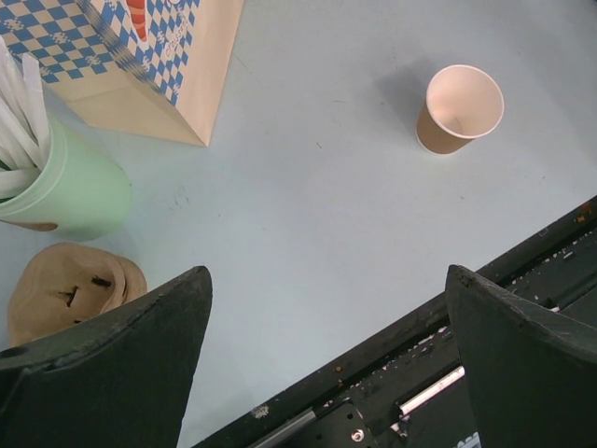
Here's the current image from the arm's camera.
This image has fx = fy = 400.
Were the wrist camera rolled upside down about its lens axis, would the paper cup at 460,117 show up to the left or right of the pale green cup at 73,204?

Left.

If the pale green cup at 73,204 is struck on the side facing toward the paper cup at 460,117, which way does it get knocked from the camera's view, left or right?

Left.

